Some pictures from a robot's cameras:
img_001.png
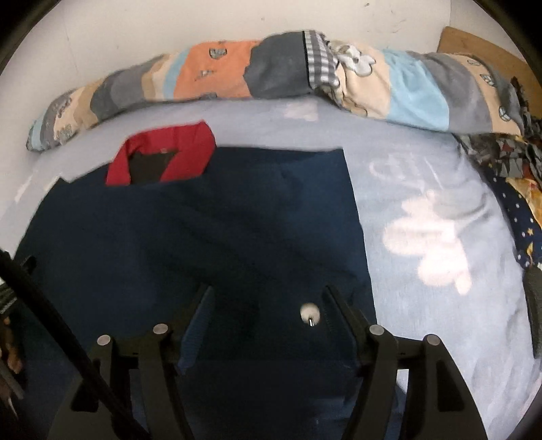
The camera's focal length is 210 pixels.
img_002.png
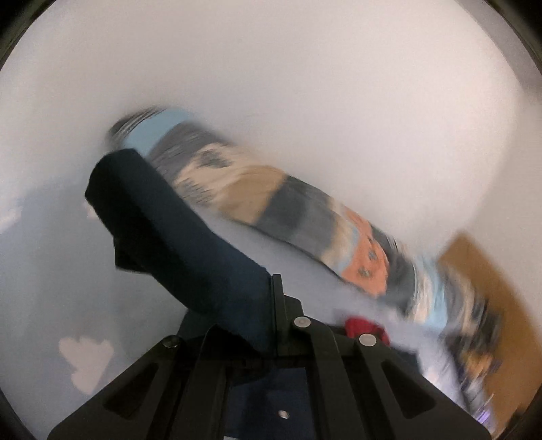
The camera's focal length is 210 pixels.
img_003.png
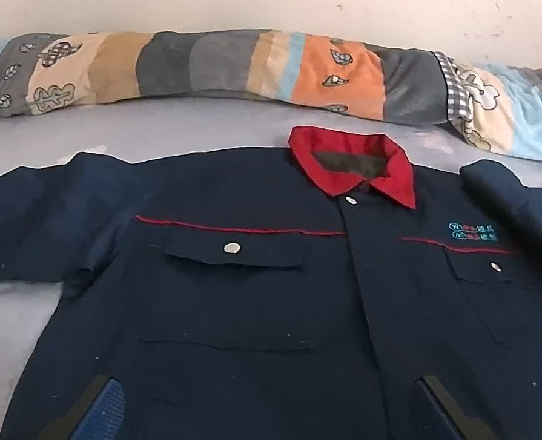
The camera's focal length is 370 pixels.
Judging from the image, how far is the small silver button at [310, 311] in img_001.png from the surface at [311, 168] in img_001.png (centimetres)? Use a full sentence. Measured point to point, the small silver button at [310, 311] in img_001.png and the surface at [311, 168] in img_001.png are 14.2 cm apart.
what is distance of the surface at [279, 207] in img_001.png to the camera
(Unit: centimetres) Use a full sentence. By my estimate, the surface at [279, 207] in img_001.png is 18.9 cm from the camera.
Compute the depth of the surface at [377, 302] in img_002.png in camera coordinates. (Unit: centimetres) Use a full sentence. The surface at [377, 302] in img_002.png sits 64.9 cm from the camera.
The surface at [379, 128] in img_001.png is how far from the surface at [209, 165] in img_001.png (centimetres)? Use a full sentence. The distance of the surface at [209, 165] in img_001.png from the surface at [379, 128] in img_001.png is about 30.5 cm.
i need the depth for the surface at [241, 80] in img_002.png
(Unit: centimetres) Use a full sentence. The camera is separated from the surface at [241, 80] in img_002.png by 85.9 cm.
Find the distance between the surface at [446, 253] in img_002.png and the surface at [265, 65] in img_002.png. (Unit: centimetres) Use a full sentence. Taking depth into account, the surface at [446, 253] in img_002.png and the surface at [265, 65] in img_002.png are 167.6 cm apart.
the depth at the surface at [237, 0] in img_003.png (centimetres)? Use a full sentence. The surface at [237, 0] in img_003.png is at a depth of 107.0 cm.
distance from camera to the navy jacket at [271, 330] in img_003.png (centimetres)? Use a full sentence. By my estimate, the navy jacket at [271, 330] in img_003.png is 27.1 cm from the camera.
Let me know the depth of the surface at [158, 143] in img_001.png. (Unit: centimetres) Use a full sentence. The range from the camera to the surface at [158, 143] in img_001.png is 26.2 cm.
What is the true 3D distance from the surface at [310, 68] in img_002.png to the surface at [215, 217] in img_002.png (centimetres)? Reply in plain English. Straight-line distance, the surface at [310, 68] in img_002.png to the surface at [215, 217] in img_002.png: 84.4 cm.
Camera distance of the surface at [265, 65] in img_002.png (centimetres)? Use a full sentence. In camera coordinates, the surface at [265, 65] in img_002.png has a depth of 80.8 cm.
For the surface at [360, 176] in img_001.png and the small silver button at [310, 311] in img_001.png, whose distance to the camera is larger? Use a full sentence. Between the surface at [360, 176] in img_001.png and the small silver button at [310, 311] in img_001.png, the more distant from the lens is the surface at [360, 176] in img_001.png.
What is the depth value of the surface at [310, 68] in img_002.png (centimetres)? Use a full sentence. The camera is separated from the surface at [310, 68] in img_002.png by 78.6 cm.
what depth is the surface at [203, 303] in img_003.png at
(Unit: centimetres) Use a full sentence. The distance between the camera and the surface at [203, 303] in img_003.png comes out to 29.1 cm.
